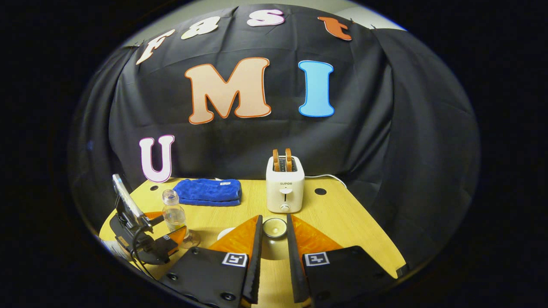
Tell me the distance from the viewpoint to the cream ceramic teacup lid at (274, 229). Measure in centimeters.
Approx. 12 cm

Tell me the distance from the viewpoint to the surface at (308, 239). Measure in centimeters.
Approx. 9 cm

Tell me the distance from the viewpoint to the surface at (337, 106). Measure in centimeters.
Approx. 55 cm

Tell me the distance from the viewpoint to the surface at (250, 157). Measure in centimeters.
Approx. 67 cm

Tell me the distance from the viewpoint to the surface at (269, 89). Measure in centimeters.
Approx. 54 cm

